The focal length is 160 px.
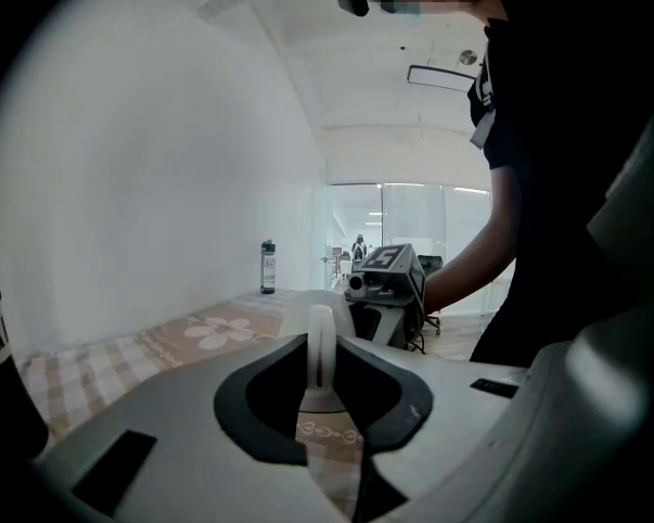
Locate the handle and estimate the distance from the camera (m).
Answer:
(319, 342), 0.097 m

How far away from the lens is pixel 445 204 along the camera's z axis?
2.502 meters

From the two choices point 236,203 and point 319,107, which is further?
point 319,107

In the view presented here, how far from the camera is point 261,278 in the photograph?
74.4cm

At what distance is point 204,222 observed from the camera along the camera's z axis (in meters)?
0.469

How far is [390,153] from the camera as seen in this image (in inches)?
94.63

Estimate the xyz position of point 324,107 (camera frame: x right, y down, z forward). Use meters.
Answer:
(-0.021, -2.378, 1.949)

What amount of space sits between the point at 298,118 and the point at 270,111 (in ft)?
1.759

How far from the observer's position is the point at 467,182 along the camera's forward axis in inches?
90.28

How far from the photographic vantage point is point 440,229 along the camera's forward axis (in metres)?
2.603

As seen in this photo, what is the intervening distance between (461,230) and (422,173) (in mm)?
1288

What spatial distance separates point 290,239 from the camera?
3.833 ft

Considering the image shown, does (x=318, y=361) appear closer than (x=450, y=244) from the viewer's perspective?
Yes

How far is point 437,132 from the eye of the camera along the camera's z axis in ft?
7.103

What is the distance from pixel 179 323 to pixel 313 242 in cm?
145.5

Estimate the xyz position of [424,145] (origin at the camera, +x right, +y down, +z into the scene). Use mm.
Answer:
(1749, -2032, 2274)

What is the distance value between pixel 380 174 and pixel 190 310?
9.842ft

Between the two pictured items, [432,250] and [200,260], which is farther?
[432,250]
